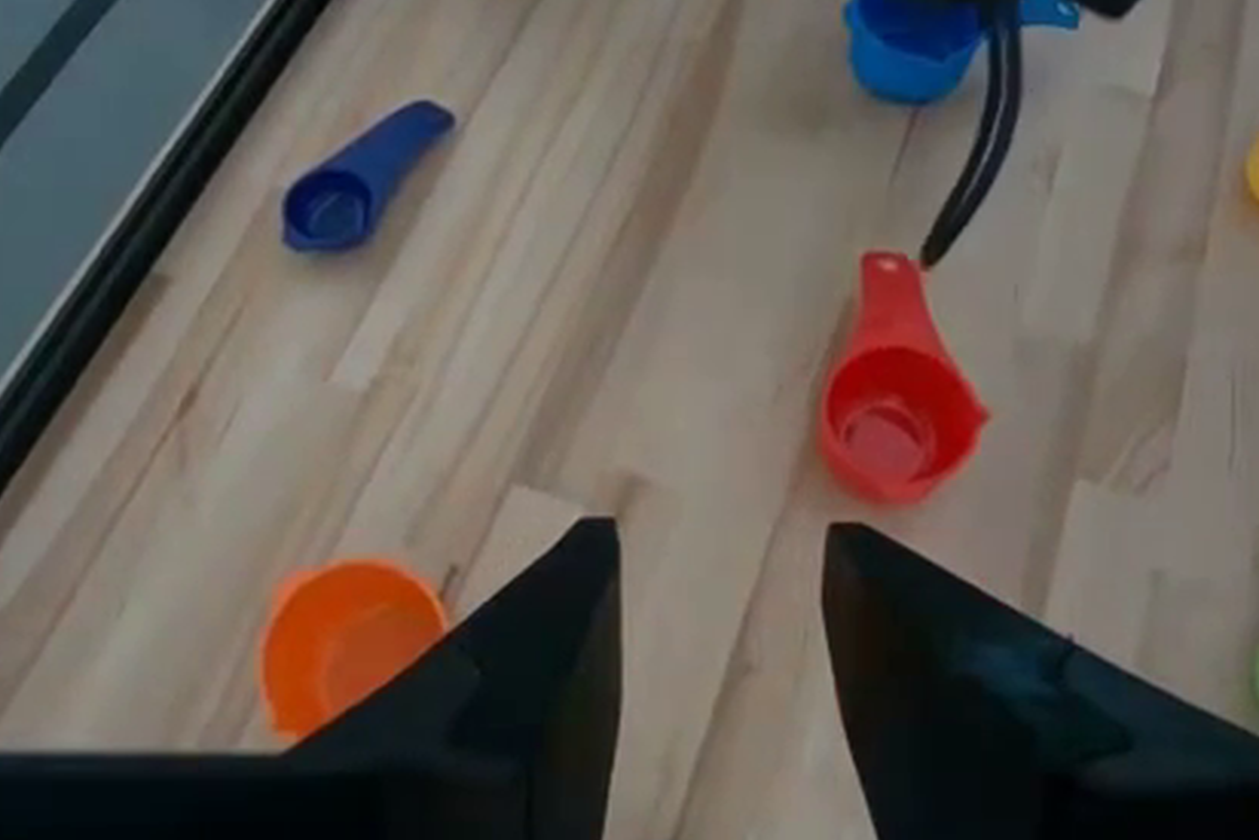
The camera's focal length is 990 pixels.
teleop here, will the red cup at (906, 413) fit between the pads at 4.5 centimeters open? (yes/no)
No
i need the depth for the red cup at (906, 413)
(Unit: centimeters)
It's about 51.2 centimeters away.
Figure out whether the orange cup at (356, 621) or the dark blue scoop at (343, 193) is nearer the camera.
That would be the orange cup.
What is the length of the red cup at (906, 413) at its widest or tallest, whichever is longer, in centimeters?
It's 10.0 centimeters long.
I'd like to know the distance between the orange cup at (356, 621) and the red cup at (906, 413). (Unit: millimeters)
About 291 millimeters.
